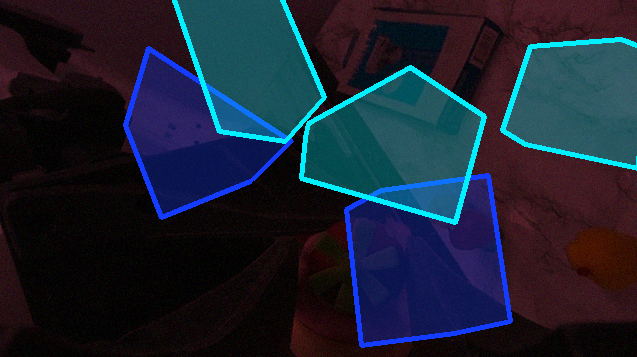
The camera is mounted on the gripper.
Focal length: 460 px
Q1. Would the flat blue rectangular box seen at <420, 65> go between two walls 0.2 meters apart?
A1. yes

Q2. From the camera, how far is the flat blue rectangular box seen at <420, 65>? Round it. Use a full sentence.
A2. In camera coordinates, the flat blue rectangular box seen at <420, 65> has a depth of 0.49 meters.

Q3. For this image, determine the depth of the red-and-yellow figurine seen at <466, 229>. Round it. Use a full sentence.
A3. Looking through the camera, the red-and-yellow figurine seen at <466, 229> is about 0.37 meters away.

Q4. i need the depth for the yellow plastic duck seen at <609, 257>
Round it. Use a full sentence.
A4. In this image, the depth of the yellow plastic duck seen at <609, 257> is roughly 0.29 meters.

